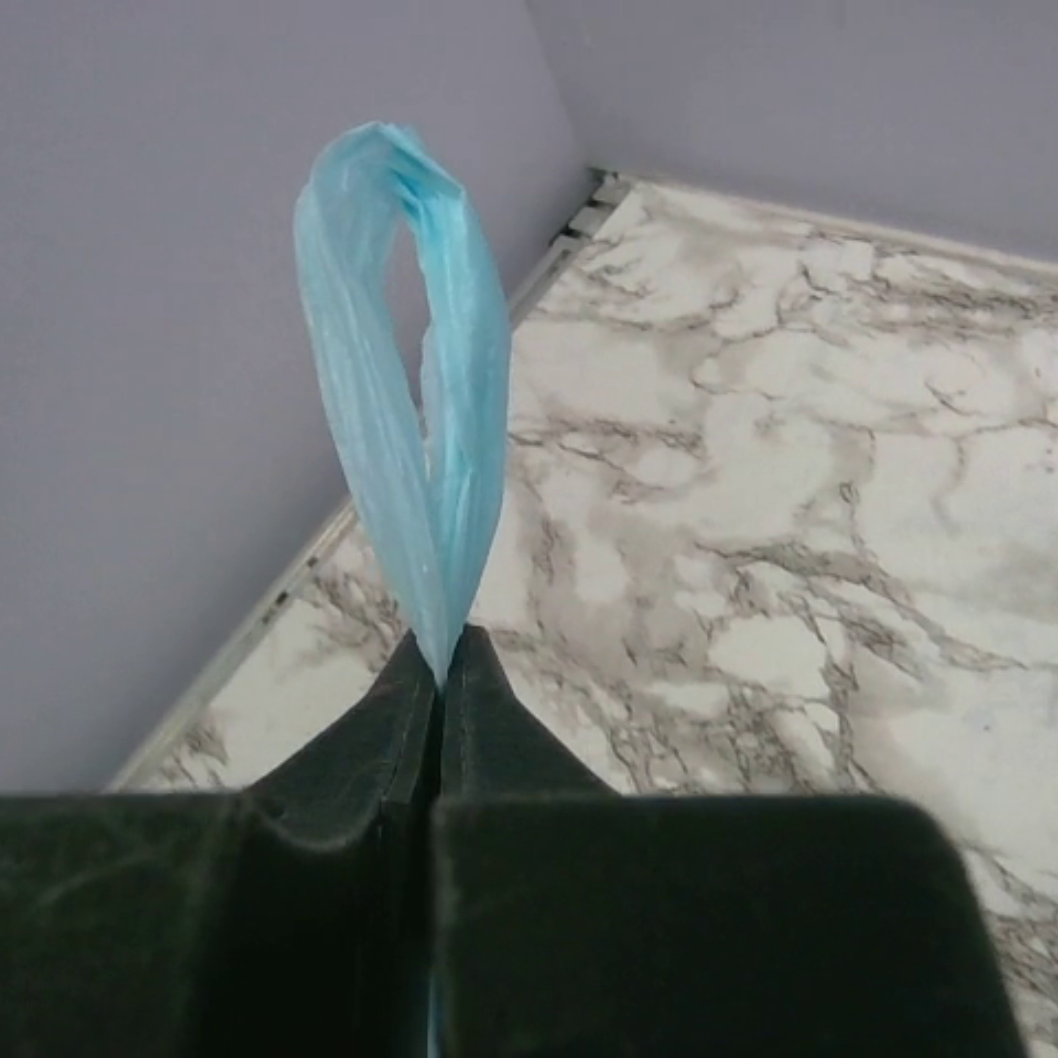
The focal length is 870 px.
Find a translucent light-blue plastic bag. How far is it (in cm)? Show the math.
Position in the image: (428, 501)
Edges: (330, 420), (507, 382)
Size in pixels = √((507 − 330)² + (420 − 382)²) = 181 px
True size ≈ 2.8 cm
Depth = focal length × true size ÷ size in pixels = 870 × 2.8 ÷ 181 = 13.5 cm
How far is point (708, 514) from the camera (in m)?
0.47
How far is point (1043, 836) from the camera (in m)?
0.34
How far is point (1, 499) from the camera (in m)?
0.45
